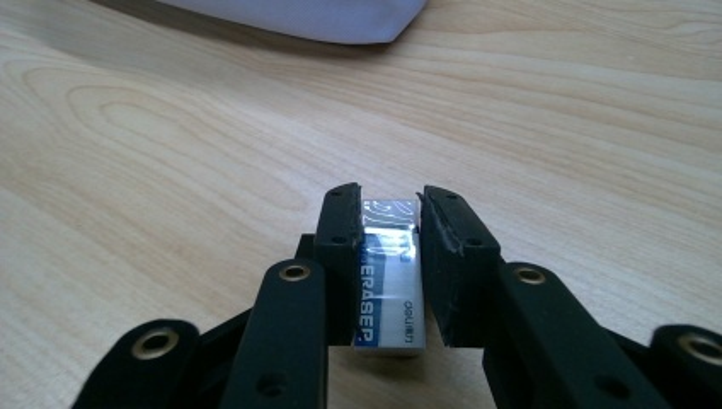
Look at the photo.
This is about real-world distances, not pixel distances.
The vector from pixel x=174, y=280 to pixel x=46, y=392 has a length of 0.041 m.
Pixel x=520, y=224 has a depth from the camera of 0.118 m.
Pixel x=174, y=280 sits 0.114 m from the camera.
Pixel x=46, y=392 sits 0.099 m from the camera.
